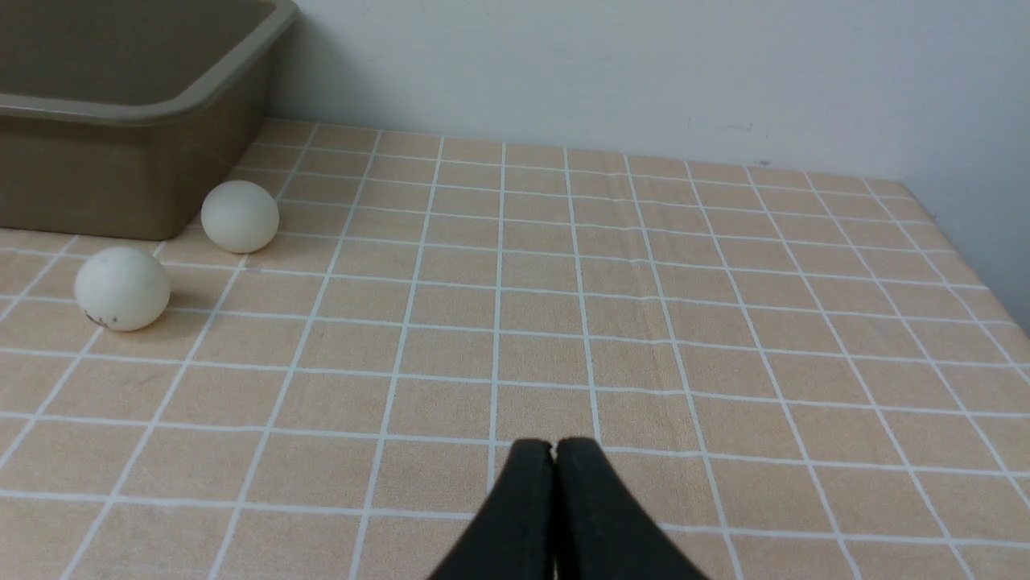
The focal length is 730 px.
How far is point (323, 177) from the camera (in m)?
0.499
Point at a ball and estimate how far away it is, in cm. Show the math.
Location: (123, 284)
Endpoints: (109, 328), (135, 249)
Apparent size = sqrt((135 - 109)^2 + (328 - 249)^2) = 83 px
Real size: about 3.8 cm
Depth = focal length * real size / apparent size = 730 * 3.8 / 83 = 33.4 cm
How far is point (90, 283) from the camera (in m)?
0.332
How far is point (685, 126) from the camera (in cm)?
57.0
